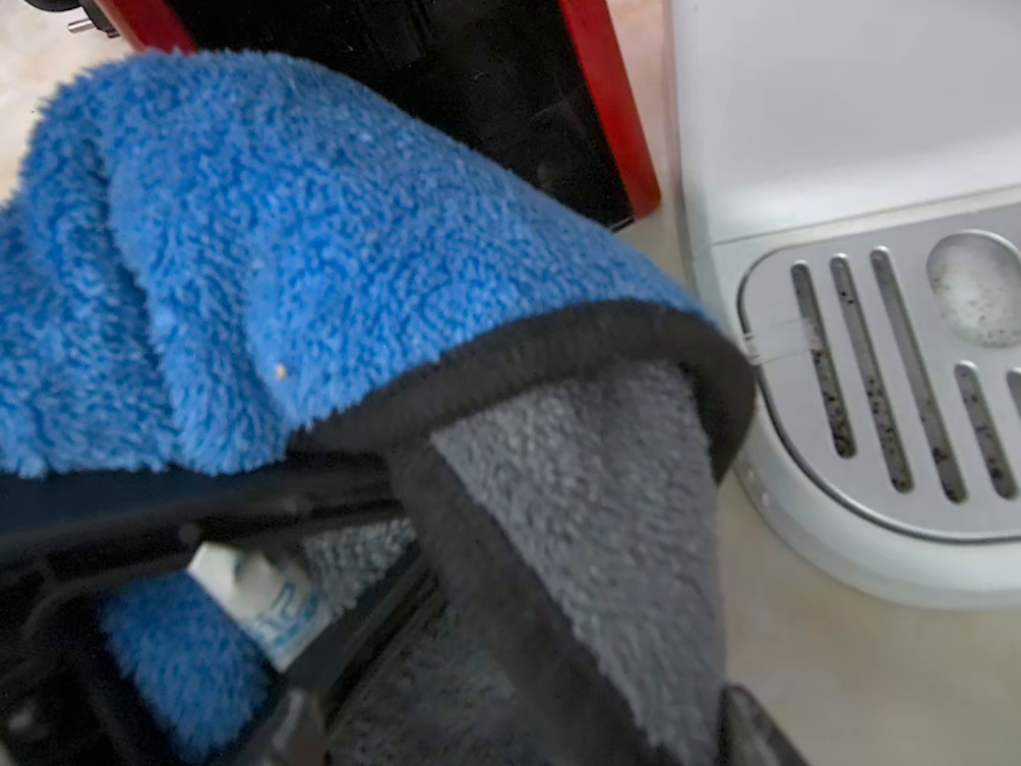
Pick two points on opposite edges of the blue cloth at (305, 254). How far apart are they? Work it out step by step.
True size ~ 5.0 cm
Edges: (303, 62), (307, 425)
Size in pixels = sqrt((307 - 303)**2 + (425 - 62)**2) = 363 px
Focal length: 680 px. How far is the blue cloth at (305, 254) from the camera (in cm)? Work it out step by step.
Depth = focal length * true size / size in pixels = 680 * 5.0 / 363 = 9.4 cm
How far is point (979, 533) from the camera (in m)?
0.134
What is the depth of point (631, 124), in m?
0.181
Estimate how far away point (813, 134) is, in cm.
16.0
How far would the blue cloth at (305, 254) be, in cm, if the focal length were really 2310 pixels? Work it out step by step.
Depth = focal length * true size / size in pixels = 2310 * 5.0 / 363 = 31.8 cm
